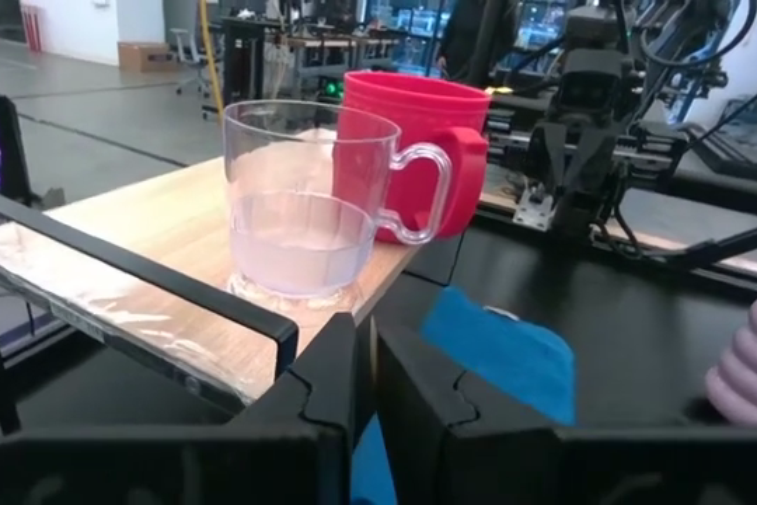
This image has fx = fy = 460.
Trading the positions of the cup and the red mug, which of them, the red mug or the cup, moves to the left? The red mug.
Reading across the image the way English is read, which one comes earlier, the red mug or the cup? The cup.
